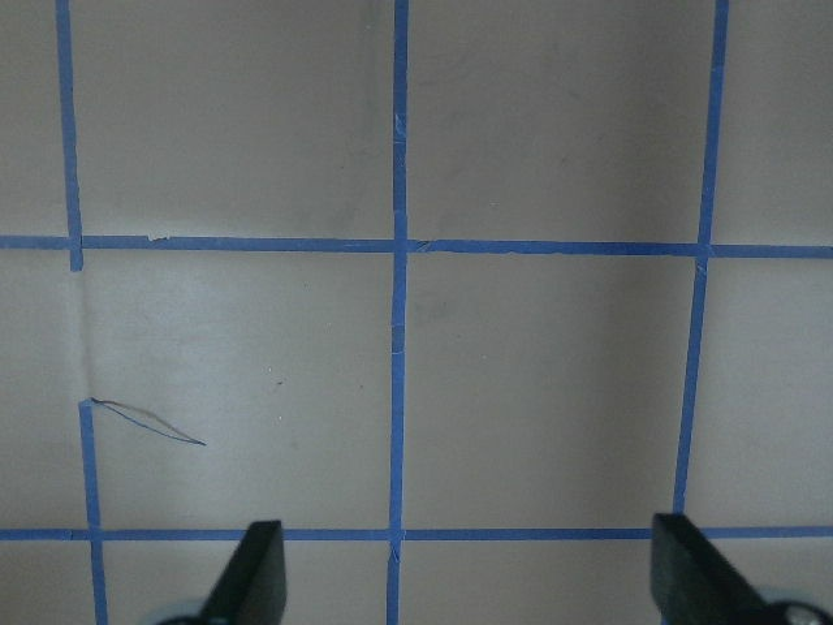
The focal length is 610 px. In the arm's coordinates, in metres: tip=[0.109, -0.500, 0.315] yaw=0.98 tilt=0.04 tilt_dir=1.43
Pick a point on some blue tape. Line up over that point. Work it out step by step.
Blue tape: at (73, 201)
Going straight down, the gripper lands at: (421, 347)
Offset right in the image ≈ -0.258 m
Offset up in the image ≈ 0.119 m
Image right, in the arm's axes = (cos(yaw), sin(yaw)) = (cos(0.98), sin(0.98)) = (0.557, 0.830)
Image up, in the arm's axes = (-sin(yaw), cos(yaw)) = (-0.830, 0.557)
Move = offset right × image right + offset up × image up = -0.258 × (0.557, 0.830) + 0.119 × (-0.830, 0.557) = (-0.242, -0.148) m
Goal = tip + move = (0.109, -0.500) + (-0.242, -0.148) = (-0.133, -0.648) m
Distance to move = √((-0.242)² + (-0.148)²) = 0.284 m
Lined up before moving (within 0.02 m)? 0.284 ≥ 0.02, so no
